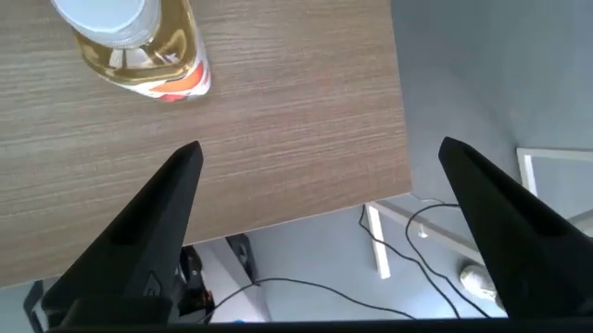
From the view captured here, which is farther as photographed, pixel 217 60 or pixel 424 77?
pixel 424 77

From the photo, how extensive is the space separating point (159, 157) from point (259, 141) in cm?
9.8

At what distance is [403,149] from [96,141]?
318mm

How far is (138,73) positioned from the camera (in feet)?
0.541

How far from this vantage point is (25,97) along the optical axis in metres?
0.266

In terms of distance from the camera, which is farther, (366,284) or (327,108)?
(366,284)

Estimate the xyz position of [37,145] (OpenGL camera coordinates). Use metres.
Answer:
(-0.233, 0.017, -0.270)

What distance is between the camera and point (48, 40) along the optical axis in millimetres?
266

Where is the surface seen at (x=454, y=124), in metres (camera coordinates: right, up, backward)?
(0.651, 0.166, -1.248)

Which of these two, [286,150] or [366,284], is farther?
[366,284]

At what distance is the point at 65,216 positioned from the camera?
0.280 meters

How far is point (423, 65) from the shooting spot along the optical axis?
1.209 metres

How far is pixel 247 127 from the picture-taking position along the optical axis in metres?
0.309

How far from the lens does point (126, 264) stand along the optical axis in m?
0.070

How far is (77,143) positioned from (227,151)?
0.135m

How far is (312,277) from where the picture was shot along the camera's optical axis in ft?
3.973

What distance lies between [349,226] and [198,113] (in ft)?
3.350

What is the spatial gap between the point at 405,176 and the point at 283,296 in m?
0.986

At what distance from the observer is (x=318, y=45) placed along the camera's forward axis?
0.317m

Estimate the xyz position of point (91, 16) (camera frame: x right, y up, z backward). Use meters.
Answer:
(-0.084, 0.061, -0.124)

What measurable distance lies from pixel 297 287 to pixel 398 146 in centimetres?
99.0
